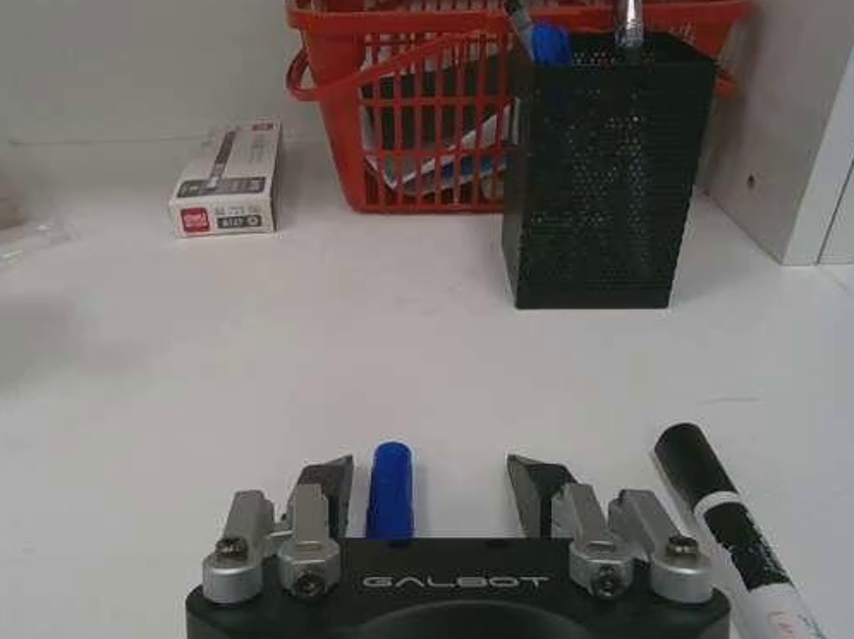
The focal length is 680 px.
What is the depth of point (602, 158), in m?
0.272
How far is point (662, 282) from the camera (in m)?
0.304
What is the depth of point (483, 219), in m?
0.397
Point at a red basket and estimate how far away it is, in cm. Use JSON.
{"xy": [425, 74], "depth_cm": 34.8}
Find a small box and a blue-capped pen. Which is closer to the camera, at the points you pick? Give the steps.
Small box: pixel (229, 179), depth ~ 40.0 cm
Blue-capped pen: pixel (392, 492), depth ~ 20.4 cm
Comparison: 20.4 < 40.0
Answer: blue-capped pen
